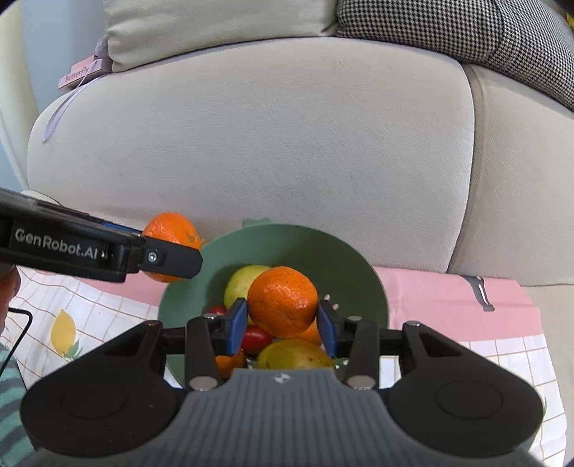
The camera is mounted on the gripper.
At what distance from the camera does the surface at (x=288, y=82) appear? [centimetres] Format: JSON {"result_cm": 27.6}
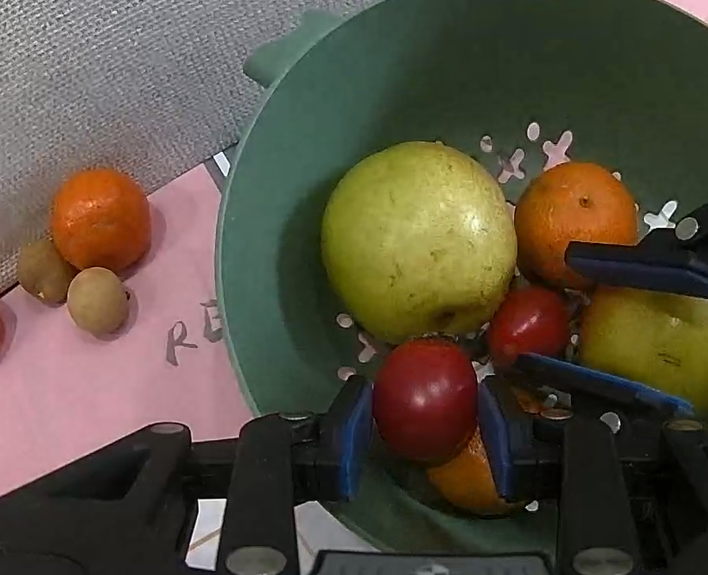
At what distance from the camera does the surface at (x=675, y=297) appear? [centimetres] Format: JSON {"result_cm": 15.0}
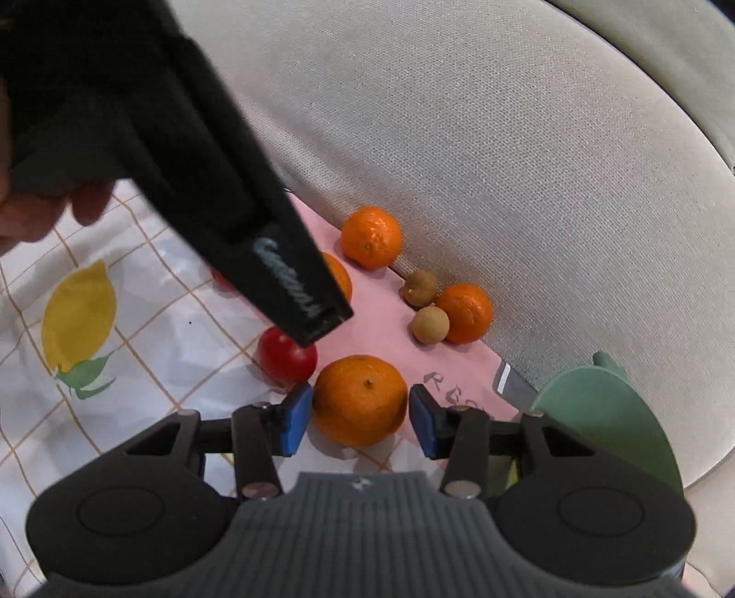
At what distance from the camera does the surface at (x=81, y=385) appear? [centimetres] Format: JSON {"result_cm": 12.4}
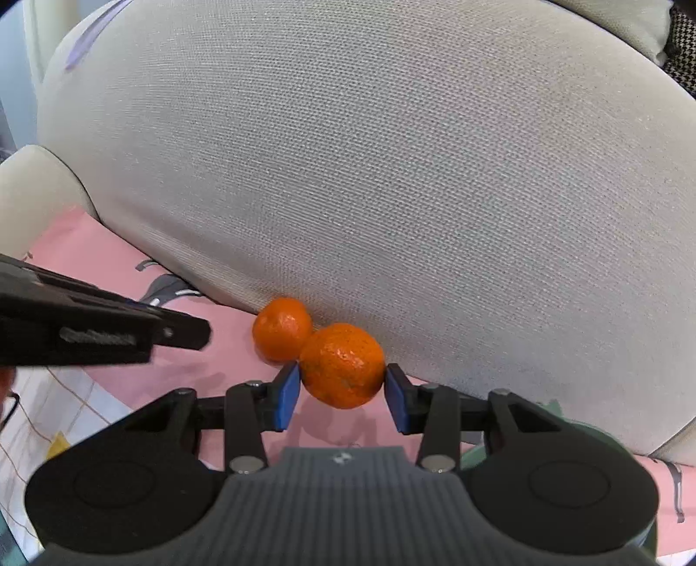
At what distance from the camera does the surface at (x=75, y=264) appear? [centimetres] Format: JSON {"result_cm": 25.1}
